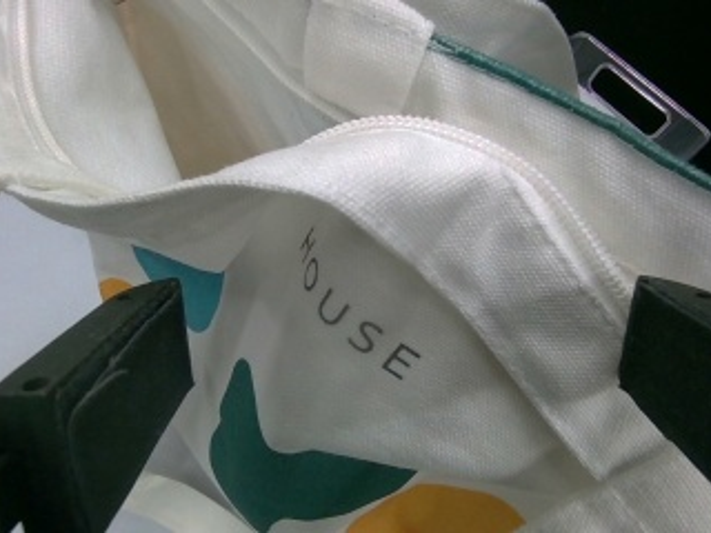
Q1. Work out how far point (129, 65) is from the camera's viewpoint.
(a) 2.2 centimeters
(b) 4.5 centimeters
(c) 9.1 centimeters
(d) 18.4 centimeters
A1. (d) 18.4 centimeters

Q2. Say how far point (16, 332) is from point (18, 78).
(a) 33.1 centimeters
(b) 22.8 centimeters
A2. (b) 22.8 centimeters

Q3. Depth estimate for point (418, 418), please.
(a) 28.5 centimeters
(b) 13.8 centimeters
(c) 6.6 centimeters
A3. (b) 13.8 centimeters

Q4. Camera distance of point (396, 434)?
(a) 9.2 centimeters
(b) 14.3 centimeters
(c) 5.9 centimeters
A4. (b) 14.3 centimeters

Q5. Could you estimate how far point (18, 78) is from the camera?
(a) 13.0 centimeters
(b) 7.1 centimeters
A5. (a) 13.0 centimeters

